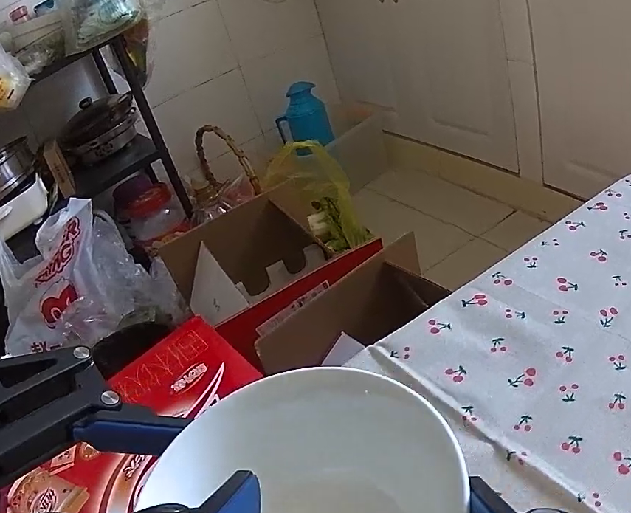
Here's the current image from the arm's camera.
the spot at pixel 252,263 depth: 112.4 cm
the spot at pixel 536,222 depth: 138.3 cm
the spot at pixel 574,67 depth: 105.6 cm
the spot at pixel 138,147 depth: 140.8 cm
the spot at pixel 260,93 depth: 177.3 cm
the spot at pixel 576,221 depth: 41.5 cm
